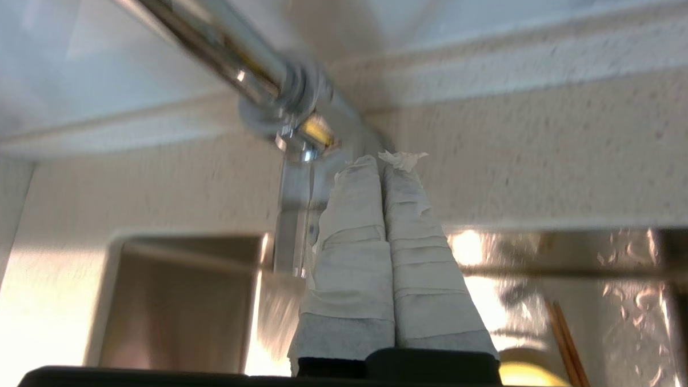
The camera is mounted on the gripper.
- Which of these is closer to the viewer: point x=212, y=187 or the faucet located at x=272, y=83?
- The faucet located at x=272, y=83
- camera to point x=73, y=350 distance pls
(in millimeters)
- About 349 mm
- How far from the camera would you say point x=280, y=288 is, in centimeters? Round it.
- About 52 cm
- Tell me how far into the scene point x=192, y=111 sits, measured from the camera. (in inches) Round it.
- About 12 in
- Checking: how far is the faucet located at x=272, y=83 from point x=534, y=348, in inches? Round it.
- About 15 in
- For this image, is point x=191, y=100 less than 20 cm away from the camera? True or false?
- False
